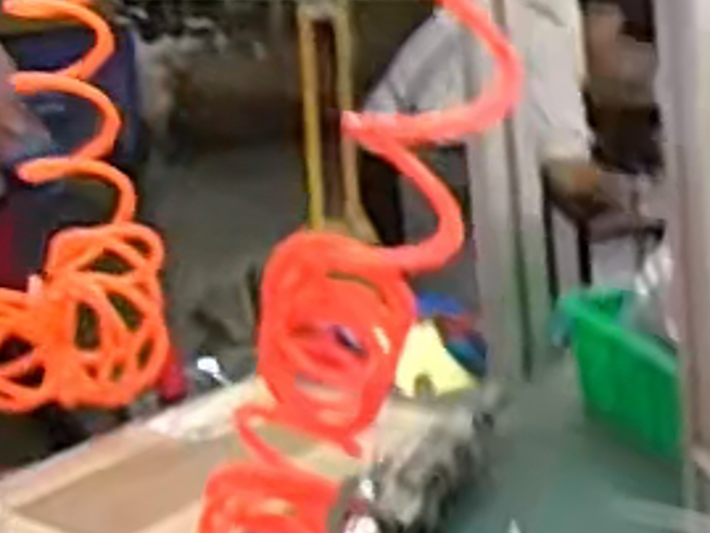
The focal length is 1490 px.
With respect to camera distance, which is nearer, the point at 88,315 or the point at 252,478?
the point at 252,478

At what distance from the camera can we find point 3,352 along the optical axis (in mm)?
1138

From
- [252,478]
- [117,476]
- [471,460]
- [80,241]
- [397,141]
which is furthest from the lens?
[80,241]

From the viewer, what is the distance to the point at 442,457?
0.937m

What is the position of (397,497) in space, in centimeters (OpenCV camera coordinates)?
(2.4, 13.6, 88.3)

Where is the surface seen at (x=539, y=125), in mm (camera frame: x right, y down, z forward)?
(133, -102, 1088)

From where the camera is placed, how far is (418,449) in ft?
3.045

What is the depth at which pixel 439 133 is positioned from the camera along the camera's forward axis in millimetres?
724

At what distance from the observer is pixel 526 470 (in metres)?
1.183

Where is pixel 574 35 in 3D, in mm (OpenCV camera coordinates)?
(160, -170, 1103)

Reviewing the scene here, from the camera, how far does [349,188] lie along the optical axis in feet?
3.822

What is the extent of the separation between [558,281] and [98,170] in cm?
39.3

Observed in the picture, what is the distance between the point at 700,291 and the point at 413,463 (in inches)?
8.98

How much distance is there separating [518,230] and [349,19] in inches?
8.19

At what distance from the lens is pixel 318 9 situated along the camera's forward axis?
1.112m

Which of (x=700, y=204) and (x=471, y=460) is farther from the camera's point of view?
(x=471, y=460)

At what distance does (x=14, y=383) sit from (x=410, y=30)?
422mm

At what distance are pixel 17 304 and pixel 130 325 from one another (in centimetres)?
9.2

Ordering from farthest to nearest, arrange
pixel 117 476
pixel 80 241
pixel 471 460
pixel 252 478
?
pixel 80 241
pixel 117 476
pixel 471 460
pixel 252 478

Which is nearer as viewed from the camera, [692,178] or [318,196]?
[692,178]

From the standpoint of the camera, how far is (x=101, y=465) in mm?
1050

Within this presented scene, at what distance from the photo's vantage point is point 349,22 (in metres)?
1.144

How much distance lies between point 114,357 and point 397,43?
0.337 metres
